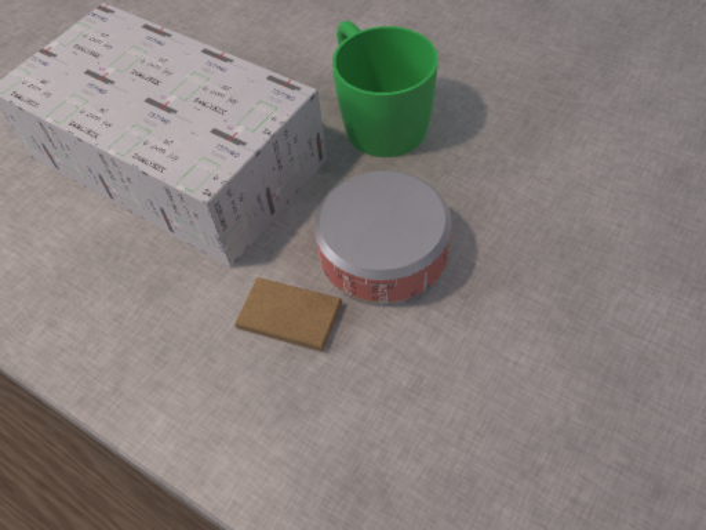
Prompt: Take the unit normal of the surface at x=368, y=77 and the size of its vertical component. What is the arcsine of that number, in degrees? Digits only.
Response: 6

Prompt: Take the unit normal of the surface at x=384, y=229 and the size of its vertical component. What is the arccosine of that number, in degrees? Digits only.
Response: 0

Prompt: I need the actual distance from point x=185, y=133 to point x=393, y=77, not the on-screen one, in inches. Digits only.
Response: 7

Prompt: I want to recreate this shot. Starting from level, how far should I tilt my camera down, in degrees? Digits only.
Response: 55

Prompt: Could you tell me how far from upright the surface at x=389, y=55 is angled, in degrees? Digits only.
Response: 4

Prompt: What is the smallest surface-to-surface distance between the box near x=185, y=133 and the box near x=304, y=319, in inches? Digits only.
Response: 1

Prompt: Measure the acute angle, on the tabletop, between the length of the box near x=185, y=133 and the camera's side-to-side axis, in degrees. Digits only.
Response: 33

